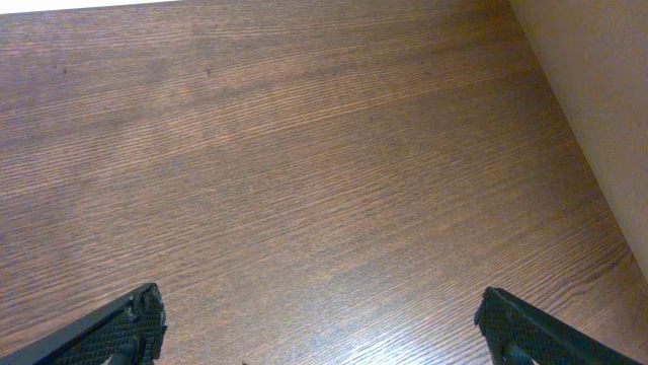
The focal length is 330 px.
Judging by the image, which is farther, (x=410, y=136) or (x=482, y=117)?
(x=482, y=117)

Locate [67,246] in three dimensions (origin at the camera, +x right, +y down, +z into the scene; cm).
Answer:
(-18.5, 4.8, 23.7)

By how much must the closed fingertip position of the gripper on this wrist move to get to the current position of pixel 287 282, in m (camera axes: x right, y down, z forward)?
(-0.028, 0.050, 0.180)

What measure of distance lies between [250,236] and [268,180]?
0.169 ft

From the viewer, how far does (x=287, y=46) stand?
0.338 metres

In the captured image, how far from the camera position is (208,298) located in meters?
0.254

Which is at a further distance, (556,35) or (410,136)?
(556,35)

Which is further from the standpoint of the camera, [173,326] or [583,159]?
[583,159]

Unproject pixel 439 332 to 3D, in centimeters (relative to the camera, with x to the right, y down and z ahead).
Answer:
(11.0, 14.0, 30.3)

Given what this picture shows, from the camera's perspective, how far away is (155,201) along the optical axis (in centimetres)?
26.2

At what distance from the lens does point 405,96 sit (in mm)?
367

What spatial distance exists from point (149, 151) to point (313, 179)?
0.465 feet

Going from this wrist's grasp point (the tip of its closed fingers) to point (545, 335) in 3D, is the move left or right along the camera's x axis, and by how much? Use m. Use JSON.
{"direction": "right", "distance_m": 0.047}

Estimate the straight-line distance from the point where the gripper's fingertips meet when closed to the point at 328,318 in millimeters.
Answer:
199

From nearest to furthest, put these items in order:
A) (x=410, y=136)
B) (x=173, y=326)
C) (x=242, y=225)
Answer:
(x=173, y=326), (x=242, y=225), (x=410, y=136)

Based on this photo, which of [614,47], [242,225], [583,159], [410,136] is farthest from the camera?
[583,159]

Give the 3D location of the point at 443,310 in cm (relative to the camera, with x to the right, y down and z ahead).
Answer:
(11.7, 12.3, 31.1)

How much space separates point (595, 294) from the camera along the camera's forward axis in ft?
1.224

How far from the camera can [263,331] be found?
26.0 cm

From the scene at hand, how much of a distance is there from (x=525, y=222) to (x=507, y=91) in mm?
170

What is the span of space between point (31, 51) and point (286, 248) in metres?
0.262

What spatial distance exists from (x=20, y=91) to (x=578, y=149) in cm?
60.4

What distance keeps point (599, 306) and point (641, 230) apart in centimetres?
11.6

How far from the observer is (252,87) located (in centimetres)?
31.4

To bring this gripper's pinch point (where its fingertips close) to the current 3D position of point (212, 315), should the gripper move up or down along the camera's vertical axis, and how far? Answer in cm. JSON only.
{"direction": "down", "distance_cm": 6.9}

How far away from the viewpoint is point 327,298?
0.922 feet

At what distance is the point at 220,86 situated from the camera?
0.305 m
